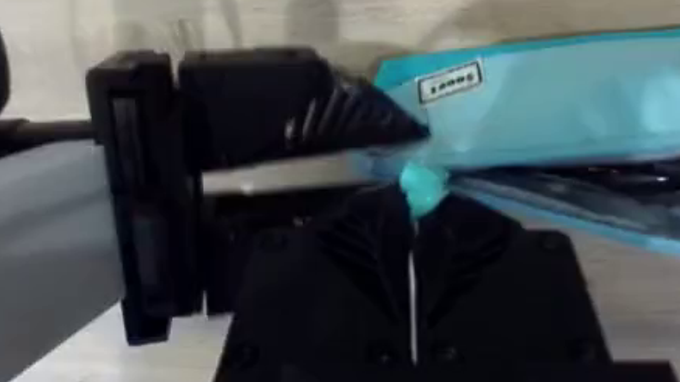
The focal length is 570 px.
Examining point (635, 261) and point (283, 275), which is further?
point (635, 261)

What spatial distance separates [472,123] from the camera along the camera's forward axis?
0.236m

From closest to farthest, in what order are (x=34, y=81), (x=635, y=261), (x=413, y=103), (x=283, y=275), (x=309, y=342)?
(x=309, y=342) → (x=283, y=275) → (x=413, y=103) → (x=635, y=261) → (x=34, y=81)

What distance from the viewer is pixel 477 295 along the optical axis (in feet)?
0.425

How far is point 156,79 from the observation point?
184mm

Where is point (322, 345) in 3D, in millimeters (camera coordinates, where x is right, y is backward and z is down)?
(-3, -120, 32)

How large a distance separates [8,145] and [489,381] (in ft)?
0.629

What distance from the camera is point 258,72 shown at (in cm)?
20.3

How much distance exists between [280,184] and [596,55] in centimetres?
20.1

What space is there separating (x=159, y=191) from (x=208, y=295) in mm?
45

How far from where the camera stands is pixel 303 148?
0.718 feet

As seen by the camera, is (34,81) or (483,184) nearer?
(483,184)

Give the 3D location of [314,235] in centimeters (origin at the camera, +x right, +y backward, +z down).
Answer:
(-0.7, -15.7, 1.2)

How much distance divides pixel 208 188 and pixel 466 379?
29.3 cm

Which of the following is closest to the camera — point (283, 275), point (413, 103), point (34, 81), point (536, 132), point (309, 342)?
point (309, 342)

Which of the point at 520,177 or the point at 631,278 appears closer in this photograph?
the point at 520,177

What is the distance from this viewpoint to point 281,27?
33.9 cm

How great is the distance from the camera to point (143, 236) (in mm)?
201

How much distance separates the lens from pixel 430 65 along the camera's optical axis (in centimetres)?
28.0

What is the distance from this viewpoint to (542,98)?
0.230 metres

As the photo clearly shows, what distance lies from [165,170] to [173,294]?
46 millimetres

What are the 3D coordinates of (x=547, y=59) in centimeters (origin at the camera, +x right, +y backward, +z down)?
(9.3, -24.3, -5.9)

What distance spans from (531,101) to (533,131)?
0.014m
